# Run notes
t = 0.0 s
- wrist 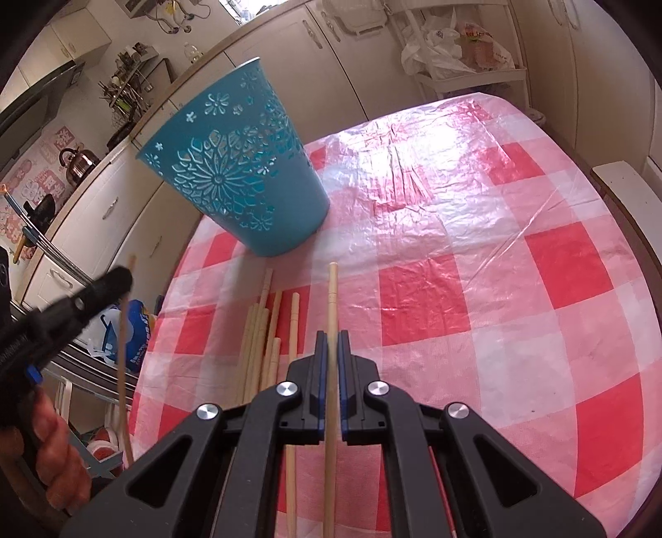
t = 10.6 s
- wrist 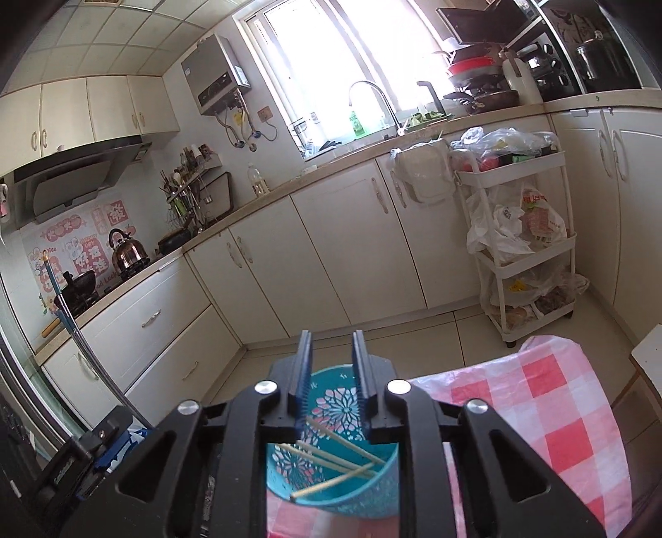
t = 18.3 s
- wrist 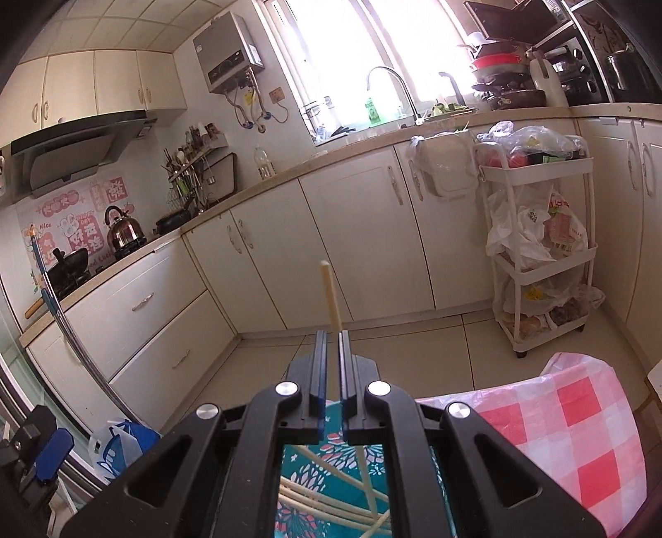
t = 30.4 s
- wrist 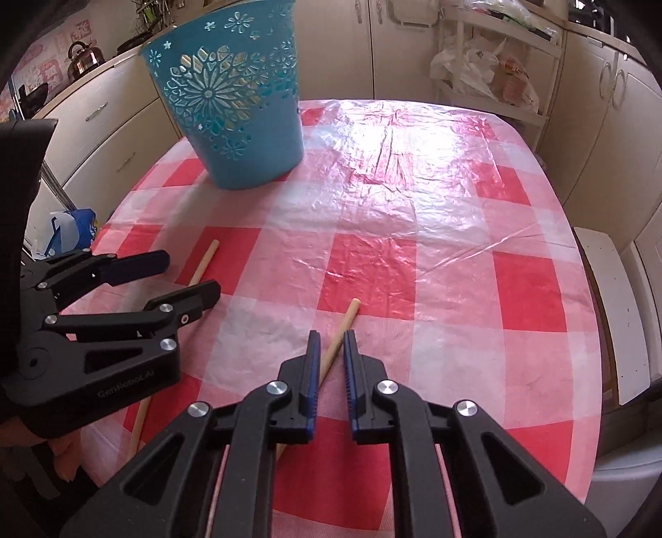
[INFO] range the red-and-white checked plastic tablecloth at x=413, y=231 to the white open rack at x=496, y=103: 0.741 meters
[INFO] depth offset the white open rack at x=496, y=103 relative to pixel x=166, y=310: 0.405 meters
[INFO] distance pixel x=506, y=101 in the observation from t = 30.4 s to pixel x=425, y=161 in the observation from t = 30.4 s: 0.787 meters
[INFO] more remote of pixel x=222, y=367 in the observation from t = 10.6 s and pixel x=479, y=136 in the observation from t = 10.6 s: pixel x=222, y=367 in the observation from t = 10.6 s
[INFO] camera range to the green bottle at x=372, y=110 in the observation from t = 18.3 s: 1.160 meters
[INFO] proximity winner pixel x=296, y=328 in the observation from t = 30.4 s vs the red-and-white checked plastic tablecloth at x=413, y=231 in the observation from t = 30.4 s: pixel x=296, y=328 in the observation from t = 30.4 s
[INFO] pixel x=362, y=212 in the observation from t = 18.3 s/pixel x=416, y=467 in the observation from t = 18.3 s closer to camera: pixel x=416, y=467 in the observation from t = 18.3 s
